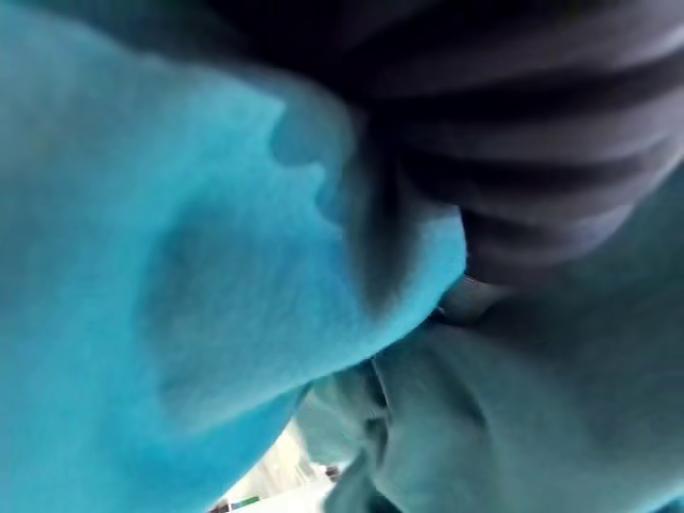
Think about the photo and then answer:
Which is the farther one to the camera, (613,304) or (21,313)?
(613,304)

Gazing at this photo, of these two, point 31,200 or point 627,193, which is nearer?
point 31,200

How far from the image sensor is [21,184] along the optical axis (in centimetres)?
3.2

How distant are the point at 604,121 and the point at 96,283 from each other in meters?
0.075

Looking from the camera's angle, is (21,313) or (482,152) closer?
(21,313)

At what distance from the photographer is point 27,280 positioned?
3.2cm

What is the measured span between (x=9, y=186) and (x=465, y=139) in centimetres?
6.0

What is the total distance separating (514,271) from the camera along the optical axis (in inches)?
2.73

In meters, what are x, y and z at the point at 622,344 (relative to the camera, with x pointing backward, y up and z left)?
(-0.060, -0.015, -0.051)

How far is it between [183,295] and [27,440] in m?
0.023

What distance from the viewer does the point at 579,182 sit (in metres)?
0.057

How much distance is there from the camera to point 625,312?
6.0 cm

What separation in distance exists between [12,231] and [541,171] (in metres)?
0.074

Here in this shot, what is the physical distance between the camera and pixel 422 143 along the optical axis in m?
0.061

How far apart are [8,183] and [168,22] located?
0.029m

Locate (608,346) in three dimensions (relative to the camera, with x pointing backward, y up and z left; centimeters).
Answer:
(-6.2, -1.5, -5.0)

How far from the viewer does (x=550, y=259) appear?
66 mm

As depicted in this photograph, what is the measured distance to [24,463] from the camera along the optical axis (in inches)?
1.36

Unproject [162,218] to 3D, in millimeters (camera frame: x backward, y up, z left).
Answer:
(-46, 7, 27)

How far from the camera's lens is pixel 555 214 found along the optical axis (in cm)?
6.1
